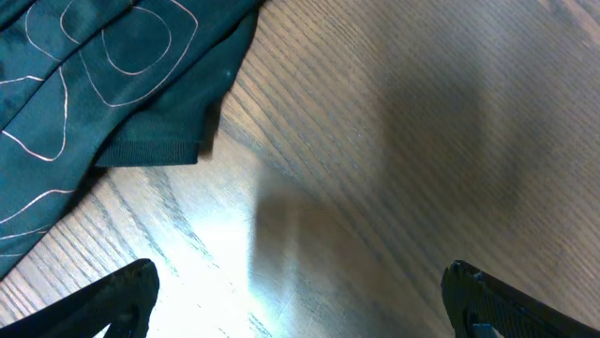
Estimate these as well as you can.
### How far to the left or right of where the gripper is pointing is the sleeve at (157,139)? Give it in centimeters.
From here, 7.4 centimetres left.

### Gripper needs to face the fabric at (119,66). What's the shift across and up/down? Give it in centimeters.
9.4 centimetres left and 5.1 centimetres up should do it.

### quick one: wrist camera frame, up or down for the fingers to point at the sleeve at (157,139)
Up in the wrist-cam view.

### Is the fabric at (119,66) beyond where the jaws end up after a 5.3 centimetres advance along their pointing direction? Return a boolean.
True

